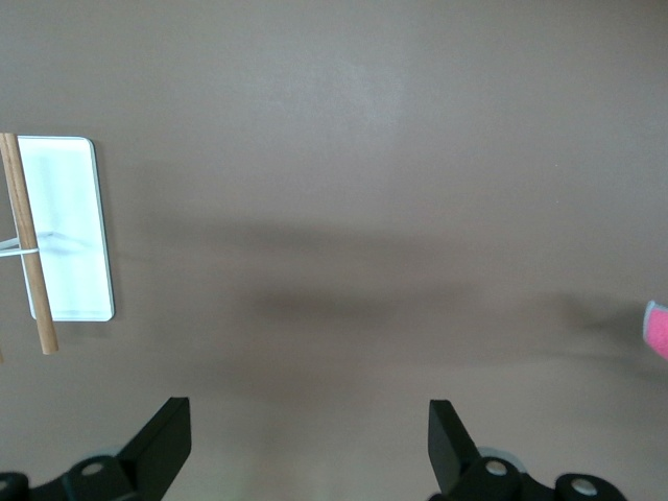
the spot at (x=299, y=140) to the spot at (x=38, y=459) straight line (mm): 627
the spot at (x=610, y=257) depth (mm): 557
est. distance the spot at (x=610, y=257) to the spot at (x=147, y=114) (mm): 639
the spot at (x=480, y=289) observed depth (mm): 564
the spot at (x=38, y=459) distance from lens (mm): 618
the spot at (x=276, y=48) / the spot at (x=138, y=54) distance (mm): 163
